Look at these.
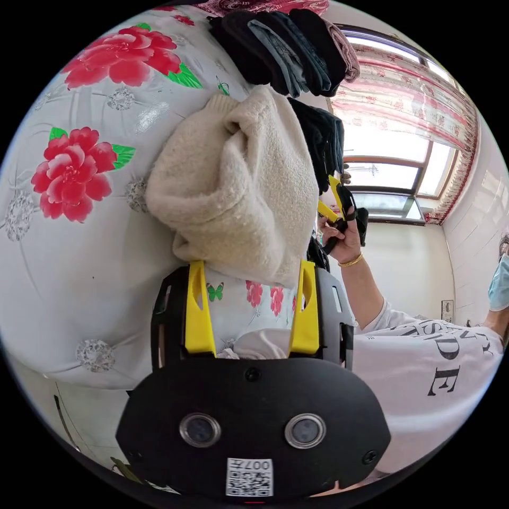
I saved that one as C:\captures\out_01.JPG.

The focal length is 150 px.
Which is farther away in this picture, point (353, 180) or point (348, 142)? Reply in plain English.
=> Comparing point (353, 180) with point (348, 142), the object at greater depth is point (353, 180).
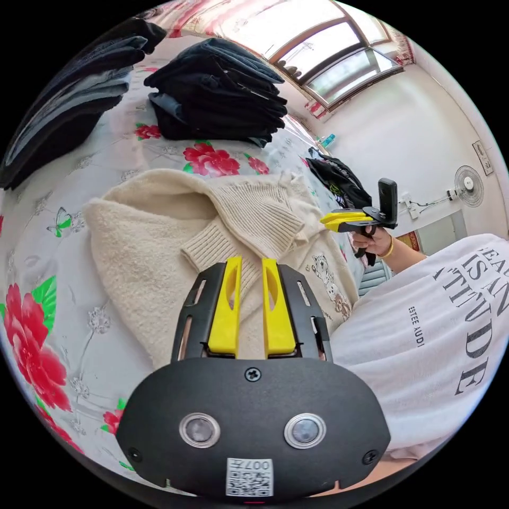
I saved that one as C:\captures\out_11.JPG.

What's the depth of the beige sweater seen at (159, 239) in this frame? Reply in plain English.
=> In camera coordinates, the beige sweater seen at (159, 239) has a depth of 0.18 m.
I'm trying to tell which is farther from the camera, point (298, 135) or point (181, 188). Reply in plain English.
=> Comparing point (181, 188) and point (298, 135), the more distant object is point (298, 135).
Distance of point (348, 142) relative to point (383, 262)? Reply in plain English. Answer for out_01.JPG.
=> The actual distance between point (383, 262) and point (348, 142) is close to 2.07 m.
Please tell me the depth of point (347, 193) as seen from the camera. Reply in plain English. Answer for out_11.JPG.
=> Judging by eye, point (347, 193) is 0.86 m from the camera.
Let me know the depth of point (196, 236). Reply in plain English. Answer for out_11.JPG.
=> From the lens, point (196, 236) is about 0.21 m away.
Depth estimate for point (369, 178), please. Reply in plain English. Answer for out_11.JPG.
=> The range from the camera to point (369, 178) is 1.59 m.
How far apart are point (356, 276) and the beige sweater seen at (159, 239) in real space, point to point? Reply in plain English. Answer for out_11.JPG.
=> distance from point (356, 276) to the beige sweater seen at (159, 239) is roughly 0.83 m
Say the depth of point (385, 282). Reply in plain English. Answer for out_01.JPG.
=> Point (385, 282) sits 1.93 m from the camera.
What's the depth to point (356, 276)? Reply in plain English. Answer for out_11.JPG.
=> The distance from the camera to point (356, 276) is 0.67 m.
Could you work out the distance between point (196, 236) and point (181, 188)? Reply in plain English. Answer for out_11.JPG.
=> Point (181, 188) lies at a distance from point (196, 236) of about 0.08 m.
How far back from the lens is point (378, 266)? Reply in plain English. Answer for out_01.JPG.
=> Point (378, 266) lies at roughly 2.06 m from the camera.
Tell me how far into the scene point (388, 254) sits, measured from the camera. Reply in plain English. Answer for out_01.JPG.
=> Relative to the camera, point (388, 254) sits at a depth of 2.03 m.
